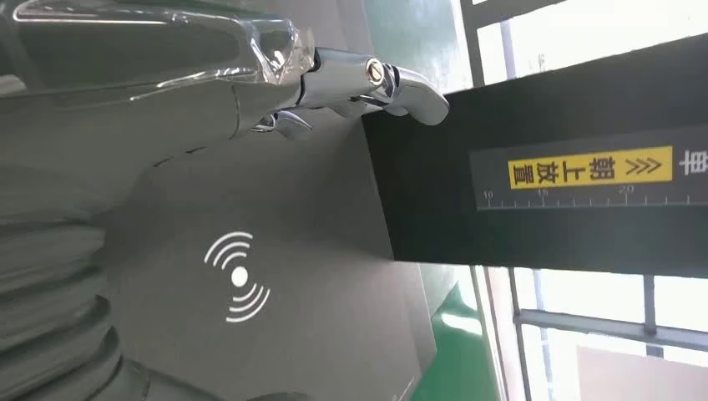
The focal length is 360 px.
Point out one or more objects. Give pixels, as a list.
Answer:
- column (543, 193)

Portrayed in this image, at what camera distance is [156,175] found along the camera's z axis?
0.535 feet

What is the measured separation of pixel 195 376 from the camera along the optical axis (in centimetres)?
18.0
